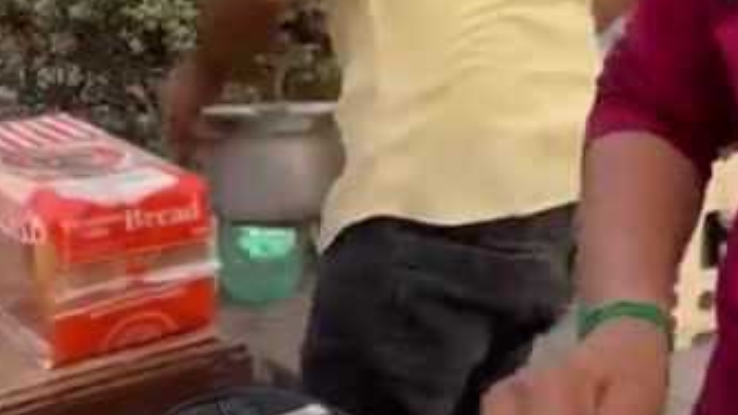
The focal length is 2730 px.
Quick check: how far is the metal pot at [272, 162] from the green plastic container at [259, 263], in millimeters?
603 millimeters

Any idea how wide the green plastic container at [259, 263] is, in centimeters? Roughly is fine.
13 centimeters

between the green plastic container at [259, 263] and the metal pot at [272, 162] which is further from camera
the green plastic container

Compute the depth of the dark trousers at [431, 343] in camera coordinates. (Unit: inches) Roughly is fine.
128 inches

